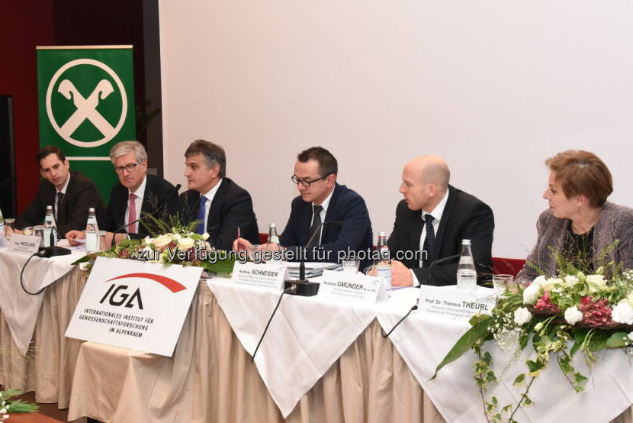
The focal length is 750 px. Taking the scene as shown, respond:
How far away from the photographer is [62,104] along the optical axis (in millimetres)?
5762

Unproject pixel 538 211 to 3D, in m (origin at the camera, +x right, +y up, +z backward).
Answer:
(1.21, 0.00, -4.13)

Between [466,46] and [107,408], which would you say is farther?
[466,46]

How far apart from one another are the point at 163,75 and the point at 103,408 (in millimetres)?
3687

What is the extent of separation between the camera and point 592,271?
2.42 m

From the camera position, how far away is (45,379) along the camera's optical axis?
353 centimetres

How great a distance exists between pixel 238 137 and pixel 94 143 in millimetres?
1150

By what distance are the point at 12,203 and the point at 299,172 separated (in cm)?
389

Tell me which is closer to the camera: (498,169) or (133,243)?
(133,243)

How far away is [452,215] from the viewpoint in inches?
125

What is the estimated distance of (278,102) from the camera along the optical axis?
5325 millimetres

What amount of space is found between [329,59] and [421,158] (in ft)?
6.66

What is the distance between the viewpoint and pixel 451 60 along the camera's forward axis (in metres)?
4.38

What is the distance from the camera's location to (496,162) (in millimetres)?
4249

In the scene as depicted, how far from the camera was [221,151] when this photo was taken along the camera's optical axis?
4.18 meters

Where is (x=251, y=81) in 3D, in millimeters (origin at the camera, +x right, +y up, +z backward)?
(-482, 961, -5496)

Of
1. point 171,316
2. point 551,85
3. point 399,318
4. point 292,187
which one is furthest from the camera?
point 292,187

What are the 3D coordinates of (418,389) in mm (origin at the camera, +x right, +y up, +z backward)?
(309, -540, -2305)

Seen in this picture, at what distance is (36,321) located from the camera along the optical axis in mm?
3596

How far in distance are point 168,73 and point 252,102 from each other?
104cm

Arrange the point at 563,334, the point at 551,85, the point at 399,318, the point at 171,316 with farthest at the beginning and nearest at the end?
the point at 551,85
the point at 171,316
the point at 399,318
the point at 563,334

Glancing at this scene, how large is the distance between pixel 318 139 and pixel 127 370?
2.59m

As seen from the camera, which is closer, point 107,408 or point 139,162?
point 107,408
